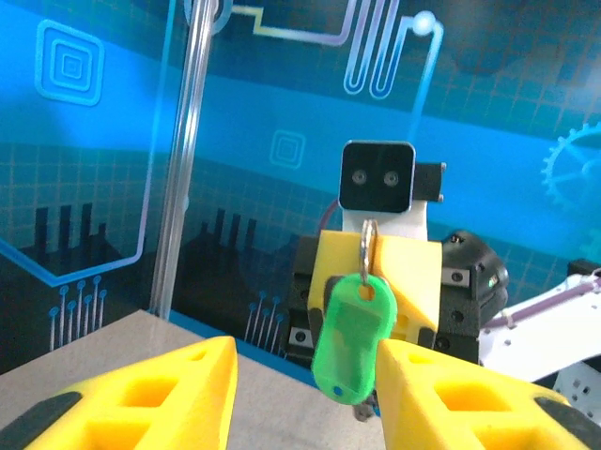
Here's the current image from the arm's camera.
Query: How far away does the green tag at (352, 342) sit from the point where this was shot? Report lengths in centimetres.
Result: Roughly 12.3 cm from the viewpoint.
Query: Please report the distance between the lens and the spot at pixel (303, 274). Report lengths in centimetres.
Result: About 20.3 cm from the camera.
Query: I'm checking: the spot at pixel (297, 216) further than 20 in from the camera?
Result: yes
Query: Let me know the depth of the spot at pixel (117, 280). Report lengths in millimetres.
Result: 824 mm or so.
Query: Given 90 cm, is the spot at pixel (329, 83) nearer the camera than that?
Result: yes
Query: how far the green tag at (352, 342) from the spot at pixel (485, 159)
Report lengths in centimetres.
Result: My estimate is 64.2 cm.
